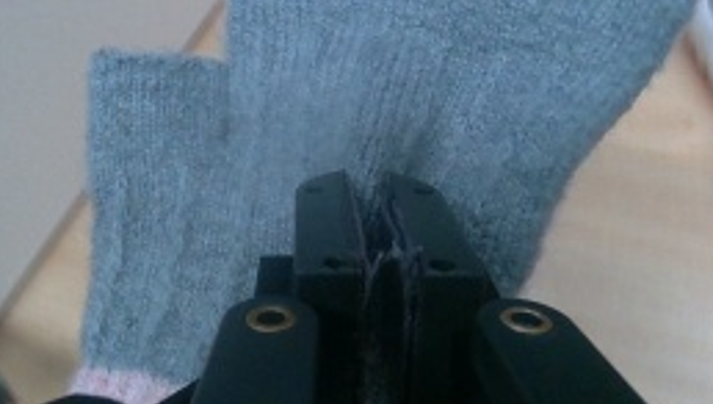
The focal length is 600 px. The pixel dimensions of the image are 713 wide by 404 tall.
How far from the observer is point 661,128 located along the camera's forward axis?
0.25m

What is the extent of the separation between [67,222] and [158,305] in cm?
16.4

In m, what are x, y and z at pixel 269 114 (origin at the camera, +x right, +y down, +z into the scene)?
(-0.017, -0.017, 0.115)

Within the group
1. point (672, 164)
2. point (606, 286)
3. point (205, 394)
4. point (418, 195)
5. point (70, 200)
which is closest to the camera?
point (205, 394)

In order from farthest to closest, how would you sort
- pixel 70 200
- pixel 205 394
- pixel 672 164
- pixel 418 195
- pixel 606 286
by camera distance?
pixel 70 200
pixel 672 164
pixel 606 286
pixel 418 195
pixel 205 394

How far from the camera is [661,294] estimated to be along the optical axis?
21.5cm

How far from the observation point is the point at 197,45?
0.31 meters

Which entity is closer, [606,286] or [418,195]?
[418,195]

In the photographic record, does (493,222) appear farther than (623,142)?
No

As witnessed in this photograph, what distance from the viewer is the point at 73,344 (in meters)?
0.23

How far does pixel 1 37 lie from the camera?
0.21 metres

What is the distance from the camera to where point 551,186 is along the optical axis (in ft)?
0.37

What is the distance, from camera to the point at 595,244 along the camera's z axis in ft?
0.75

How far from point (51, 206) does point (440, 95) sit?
0.20m

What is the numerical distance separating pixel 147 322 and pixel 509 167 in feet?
0.27

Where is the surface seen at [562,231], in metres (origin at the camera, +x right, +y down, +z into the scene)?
(0.076, 0.011, 0.233)

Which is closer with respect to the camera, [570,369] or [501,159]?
[570,369]

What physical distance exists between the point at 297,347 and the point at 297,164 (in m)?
0.05

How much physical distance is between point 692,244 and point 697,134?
0.05 meters

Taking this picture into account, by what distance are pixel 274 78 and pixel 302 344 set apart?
0.06 meters

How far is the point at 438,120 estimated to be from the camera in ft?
0.37

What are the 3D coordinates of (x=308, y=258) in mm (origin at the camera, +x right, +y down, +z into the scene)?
(-6, 7, 78)

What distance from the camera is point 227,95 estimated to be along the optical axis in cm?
11.4
